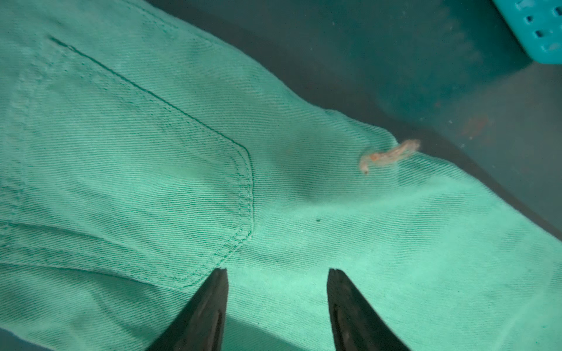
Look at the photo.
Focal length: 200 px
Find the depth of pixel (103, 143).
0.114 m.
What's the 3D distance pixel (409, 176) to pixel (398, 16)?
0.096 m.
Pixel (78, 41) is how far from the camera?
0.108 m.
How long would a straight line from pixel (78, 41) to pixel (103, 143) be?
0.053 m.
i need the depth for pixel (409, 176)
0.129 m.
